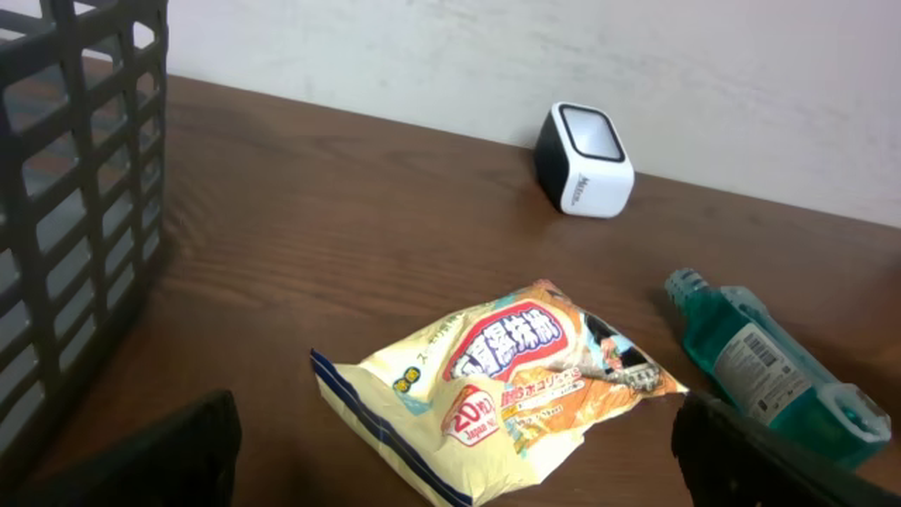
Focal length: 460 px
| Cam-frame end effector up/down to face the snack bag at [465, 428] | down |
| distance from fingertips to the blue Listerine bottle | 0.31 m |
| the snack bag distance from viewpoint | 0.23 m |
